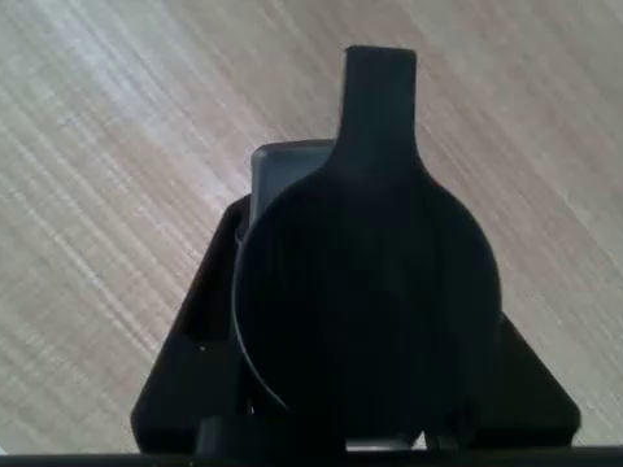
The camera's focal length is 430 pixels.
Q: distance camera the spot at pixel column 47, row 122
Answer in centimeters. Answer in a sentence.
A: The spot at pixel column 47, row 122 is at a depth of 14.9 cm.
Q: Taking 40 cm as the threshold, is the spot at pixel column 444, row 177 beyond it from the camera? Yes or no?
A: No
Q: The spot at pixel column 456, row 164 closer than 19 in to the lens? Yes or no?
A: Yes
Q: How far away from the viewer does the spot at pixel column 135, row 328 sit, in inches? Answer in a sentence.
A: Along the camera's viewing axis, the spot at pixel column 135, row 328 is 6.1 in out.
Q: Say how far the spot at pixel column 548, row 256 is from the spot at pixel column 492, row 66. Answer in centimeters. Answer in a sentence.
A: The distance separating the spot at pixel column 548, row 256 and the spot at pixel column 492, row 66 is roughly 9.2 cm.
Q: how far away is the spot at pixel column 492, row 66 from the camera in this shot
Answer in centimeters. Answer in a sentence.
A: The spot at pixel column 492, row 66 lies at roughly 19.7 cm from the camera.
